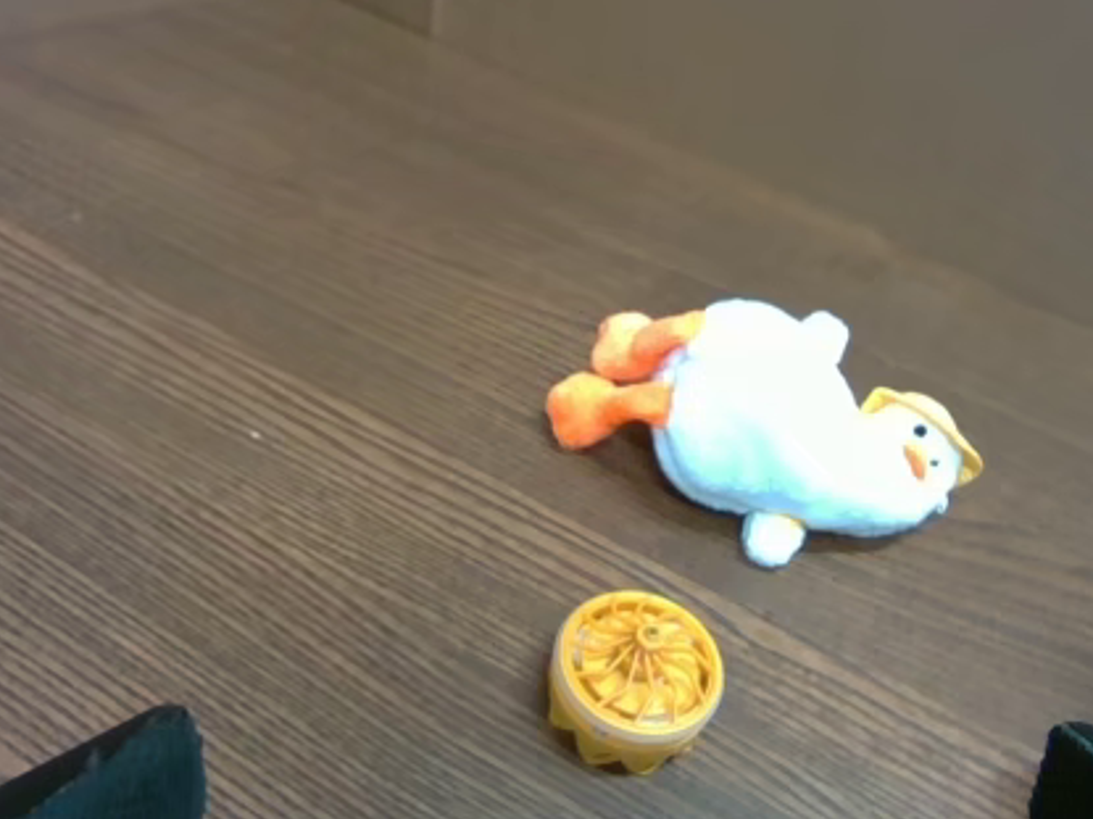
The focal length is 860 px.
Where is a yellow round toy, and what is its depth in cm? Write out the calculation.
Location: (636, 657)
Opposite edges: (551, 664), (718, 700)
Apparent size = √((718 − 551)² + (700 − 664)²) = 171 px
Physical size ≈ 5.0 cm
Depth = focal length × physical size / apparent size = 860 × 5.0 / 171 = 25.1 cm
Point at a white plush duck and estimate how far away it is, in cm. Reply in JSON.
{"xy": [794, 459], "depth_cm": 31.0}
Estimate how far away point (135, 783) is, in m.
0.08
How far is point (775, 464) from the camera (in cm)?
31.0
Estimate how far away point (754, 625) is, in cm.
30.7
